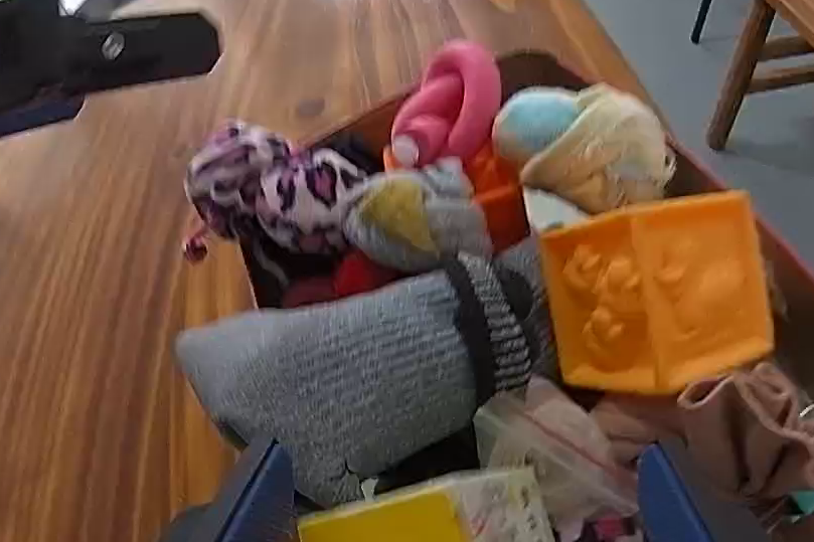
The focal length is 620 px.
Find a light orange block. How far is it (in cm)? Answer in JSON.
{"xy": [657, 293], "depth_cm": 16.7}
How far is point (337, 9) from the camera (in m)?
0.527
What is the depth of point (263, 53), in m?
0.511
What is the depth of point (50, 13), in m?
0.114
